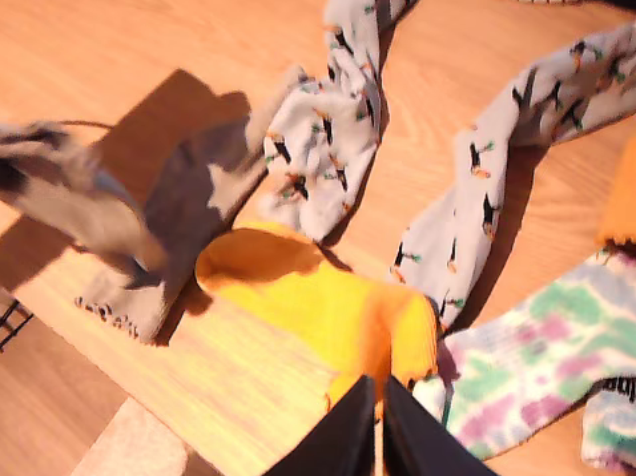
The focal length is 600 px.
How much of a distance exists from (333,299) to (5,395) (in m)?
1.25

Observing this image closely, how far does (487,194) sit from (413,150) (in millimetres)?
96

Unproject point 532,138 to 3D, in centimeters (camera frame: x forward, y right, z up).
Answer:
(40.9, 14.8, 6.8)

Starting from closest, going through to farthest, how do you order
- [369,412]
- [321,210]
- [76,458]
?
[369,412] → [321,210] → [76,458]

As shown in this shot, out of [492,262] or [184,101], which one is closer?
[492,262]

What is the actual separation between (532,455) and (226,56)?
1.319 feet

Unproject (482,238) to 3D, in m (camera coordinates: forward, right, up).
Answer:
(0.366, 0.102, 0.000)

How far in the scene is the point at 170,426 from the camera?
0.42 m

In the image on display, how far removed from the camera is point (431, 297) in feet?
1.26

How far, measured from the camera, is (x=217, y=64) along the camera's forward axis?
0.54m

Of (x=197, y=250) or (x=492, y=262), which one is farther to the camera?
(x=197, y=250)

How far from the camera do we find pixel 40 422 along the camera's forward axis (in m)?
1.32

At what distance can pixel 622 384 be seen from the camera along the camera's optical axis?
33.2 cm

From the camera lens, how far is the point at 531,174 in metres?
0.42

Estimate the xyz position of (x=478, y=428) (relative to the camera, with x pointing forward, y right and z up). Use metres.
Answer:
(0.347, 0.095, -0.114)

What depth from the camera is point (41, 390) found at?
1.35 meters

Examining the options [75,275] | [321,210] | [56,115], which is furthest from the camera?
[56,115]

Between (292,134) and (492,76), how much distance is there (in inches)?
6.31

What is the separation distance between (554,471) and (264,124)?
1.021 feet

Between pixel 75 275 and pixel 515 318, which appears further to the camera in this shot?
pixel 75 275

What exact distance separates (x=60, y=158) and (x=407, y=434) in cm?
24.8

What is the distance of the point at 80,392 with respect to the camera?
1318 millimetres

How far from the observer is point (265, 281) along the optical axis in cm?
41.5
